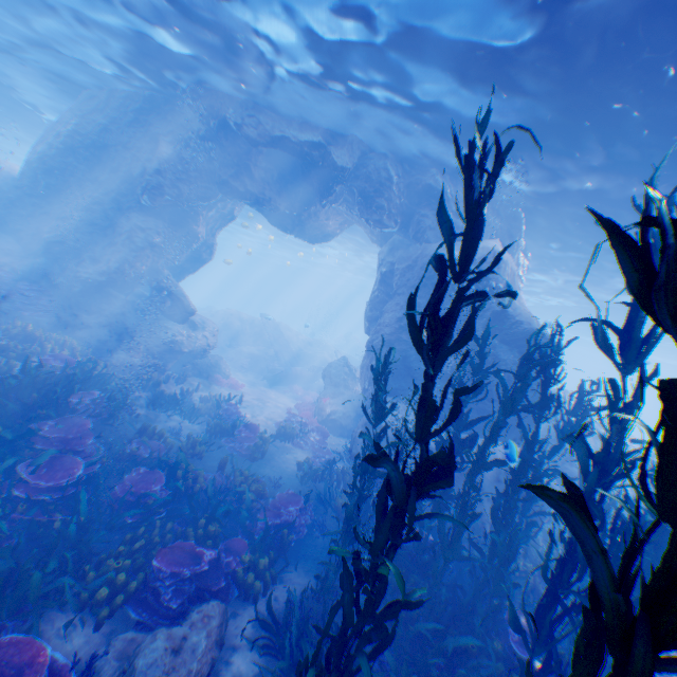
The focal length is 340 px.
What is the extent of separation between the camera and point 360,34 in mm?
8422

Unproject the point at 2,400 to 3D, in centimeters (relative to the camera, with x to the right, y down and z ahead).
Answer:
(-759, 140, 765)

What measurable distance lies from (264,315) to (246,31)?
22135mm

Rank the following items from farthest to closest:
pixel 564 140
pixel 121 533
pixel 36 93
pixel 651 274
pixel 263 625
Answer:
1. pixel 36 93
2. pixel 564 140
3. pixel 121 533
4. pixel 263 625
5. pixel 651 274

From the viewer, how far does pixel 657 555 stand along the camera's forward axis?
6.07 m

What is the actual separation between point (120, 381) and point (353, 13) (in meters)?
14.1

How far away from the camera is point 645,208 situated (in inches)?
76.3

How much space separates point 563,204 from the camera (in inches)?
535

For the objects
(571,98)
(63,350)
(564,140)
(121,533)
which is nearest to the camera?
(121,533)

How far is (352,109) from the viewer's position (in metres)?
11.6

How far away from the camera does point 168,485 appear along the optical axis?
8312 mm

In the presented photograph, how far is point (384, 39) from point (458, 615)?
13.2 meters

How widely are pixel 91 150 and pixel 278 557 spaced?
19.3 m

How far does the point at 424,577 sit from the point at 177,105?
63.8 feet

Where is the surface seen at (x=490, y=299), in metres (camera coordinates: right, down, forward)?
(5.25, -1.34, 11.71)

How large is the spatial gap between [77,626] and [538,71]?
568 inches

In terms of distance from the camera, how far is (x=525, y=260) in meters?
16.8

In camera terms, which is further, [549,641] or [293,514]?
[293,514]

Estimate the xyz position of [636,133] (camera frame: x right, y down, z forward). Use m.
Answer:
(7.83, -5.39, 8.91)

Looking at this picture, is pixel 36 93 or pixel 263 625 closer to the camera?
pixel 263 625

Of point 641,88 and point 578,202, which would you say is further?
point 578,202

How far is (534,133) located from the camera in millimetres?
10055

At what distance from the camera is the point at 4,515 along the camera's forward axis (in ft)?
21.2
